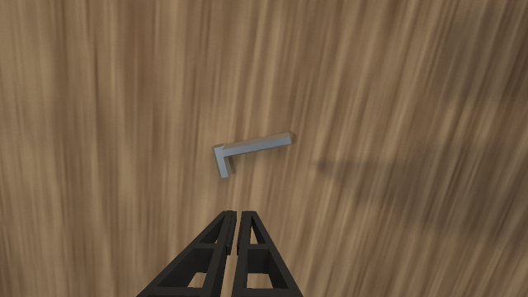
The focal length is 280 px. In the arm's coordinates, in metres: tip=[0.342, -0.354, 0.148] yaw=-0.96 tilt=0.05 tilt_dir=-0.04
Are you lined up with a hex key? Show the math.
Hex key: pixel (246, 148)
Going straight down, the gripper lands at: (247, 154)
Offset right in the image ≈ 0.000 m
Offset up in the image ≈ 0.007 m
Image right, in the arm's axes = (cos(yaw), sin(yaw)) = (cos(-0.96), sin(-0.96)) = (0.574, -0.819)
Image up, in the arm's axes = (-sin(yaw), cos(yaw)) = (0.819, 0.574)
Move = offset right * image right + offset up * image up = 0.000 * (0.574, -0.819) + 0.007 * (0.819, 0.574) = (0.006, 0.004) m
New position = tip + move = (0.342, -0.354) + (0.006, 0.004) = (0.348, -0.350) m
Distance to move = sqrt(0.006^2 + 0.004^2) = 0.007 m
Lined up (within 0.02 m)? 0.007 < 0.02, so yes
